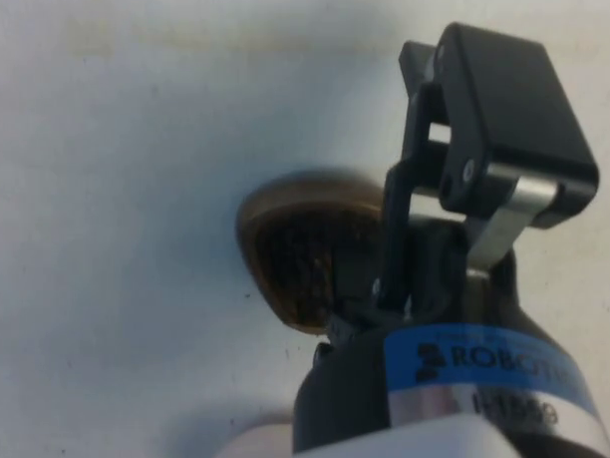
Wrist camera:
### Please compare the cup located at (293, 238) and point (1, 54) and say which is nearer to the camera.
point (1, 54)

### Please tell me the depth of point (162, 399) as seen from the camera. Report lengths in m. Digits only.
0.374

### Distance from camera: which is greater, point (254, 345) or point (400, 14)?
point (254, 345)

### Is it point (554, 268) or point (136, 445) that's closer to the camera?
point (554, 268)

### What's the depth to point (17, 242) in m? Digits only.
0.302

